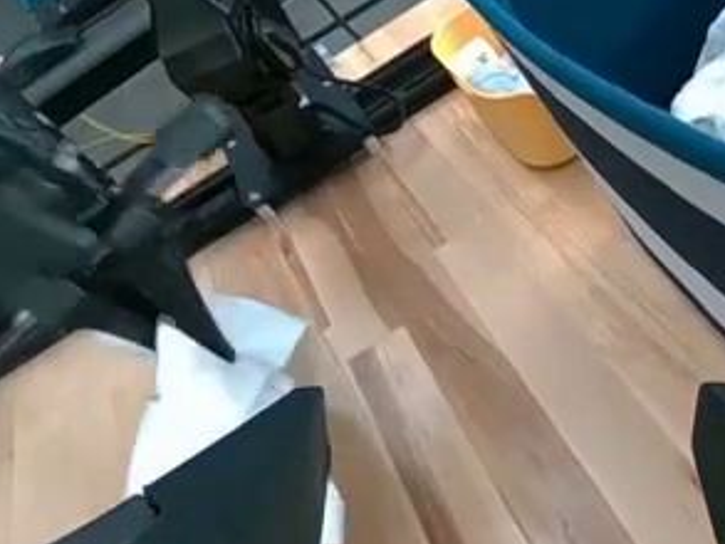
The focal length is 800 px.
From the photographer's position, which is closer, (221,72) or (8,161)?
(8,161)

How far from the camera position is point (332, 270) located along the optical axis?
0.610 metres

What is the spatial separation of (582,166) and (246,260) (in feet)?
0.935

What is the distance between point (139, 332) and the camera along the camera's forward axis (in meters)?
0.391

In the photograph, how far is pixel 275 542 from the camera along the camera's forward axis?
83 mm

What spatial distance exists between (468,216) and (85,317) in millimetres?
294

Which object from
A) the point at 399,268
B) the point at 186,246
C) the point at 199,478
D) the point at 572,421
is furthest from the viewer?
the point at 186,246

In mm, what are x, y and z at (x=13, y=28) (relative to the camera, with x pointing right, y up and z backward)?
(-505, 356, -1232)

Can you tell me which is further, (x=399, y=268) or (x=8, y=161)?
(x=399, y=268)

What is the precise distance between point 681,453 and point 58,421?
46.7cm

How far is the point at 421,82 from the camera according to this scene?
0.707 meters

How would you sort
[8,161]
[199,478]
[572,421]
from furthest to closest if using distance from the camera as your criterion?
[572,421]
[8,161]
[199,478]

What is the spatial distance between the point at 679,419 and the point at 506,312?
137 millimetres

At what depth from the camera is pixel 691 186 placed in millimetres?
171

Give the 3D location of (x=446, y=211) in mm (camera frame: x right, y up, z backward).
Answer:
(64, 45, -595)

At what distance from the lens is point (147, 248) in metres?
0.371

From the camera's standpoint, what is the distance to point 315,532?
0.326 ft

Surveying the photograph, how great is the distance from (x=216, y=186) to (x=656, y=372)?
1.478 feet

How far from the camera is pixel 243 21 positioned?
24.79 inches

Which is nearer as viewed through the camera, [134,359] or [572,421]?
[572,421]

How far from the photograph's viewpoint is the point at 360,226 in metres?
0.635

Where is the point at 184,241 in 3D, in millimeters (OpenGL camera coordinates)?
(-152, 27, -717)

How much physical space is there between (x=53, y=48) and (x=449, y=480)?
2.732ft
